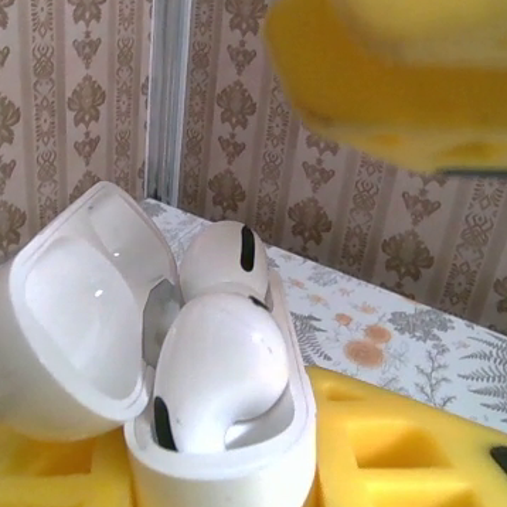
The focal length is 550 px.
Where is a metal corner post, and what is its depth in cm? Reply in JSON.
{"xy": [172, 19], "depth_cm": 79.5}
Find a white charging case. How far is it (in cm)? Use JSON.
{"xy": [231, 452], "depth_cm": 5.3}
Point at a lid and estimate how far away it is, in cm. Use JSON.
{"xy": [64, 332], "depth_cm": 5.5}
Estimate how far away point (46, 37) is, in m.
0.655
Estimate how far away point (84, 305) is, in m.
0.061
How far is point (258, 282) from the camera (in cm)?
8.1
